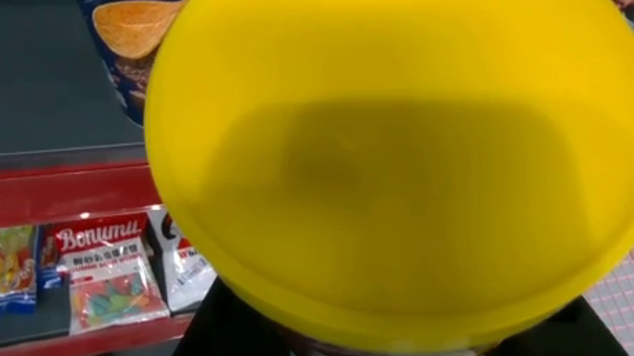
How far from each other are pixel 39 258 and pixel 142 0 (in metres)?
0.565

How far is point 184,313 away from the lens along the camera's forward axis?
2.198ft

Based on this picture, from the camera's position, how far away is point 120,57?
0.852 ft

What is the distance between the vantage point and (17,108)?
1.036 feet

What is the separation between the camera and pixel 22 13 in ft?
1.191

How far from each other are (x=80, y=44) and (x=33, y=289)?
1.419ft

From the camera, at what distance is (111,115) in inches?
12.58

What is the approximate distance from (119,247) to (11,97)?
0.381m

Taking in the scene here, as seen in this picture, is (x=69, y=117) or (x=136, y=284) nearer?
(x=69, y=117)

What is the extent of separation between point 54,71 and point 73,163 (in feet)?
0.265

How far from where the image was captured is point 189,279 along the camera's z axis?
0.672 m

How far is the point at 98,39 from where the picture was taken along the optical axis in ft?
0.830

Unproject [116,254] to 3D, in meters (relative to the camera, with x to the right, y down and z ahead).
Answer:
(-0.282, 0.111, 0.658)

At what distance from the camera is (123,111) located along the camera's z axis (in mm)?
316

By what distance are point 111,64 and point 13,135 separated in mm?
94

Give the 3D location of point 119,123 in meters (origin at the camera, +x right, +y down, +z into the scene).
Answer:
(-0.132, -0.036, 0.317)

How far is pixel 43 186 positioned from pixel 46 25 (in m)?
0.138

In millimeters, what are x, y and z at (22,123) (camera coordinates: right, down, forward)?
(-191, -35, 310)

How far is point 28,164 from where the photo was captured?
29.6cm
